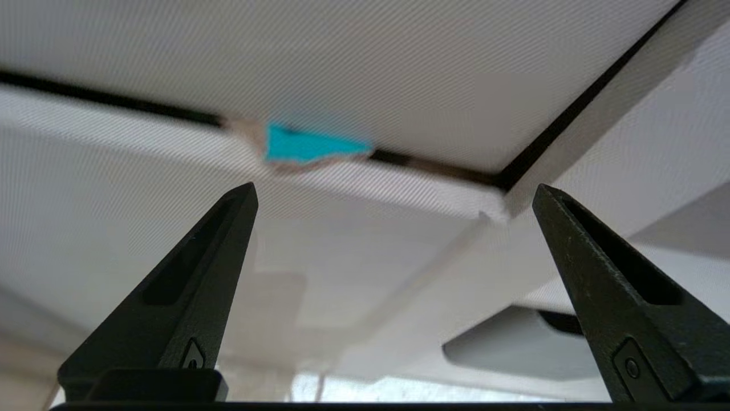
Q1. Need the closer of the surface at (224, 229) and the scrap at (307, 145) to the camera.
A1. The surface at (224, 229)

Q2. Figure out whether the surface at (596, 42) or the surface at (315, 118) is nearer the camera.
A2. The surface at (596, 42)

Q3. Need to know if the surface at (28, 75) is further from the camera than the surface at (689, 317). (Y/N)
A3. Y

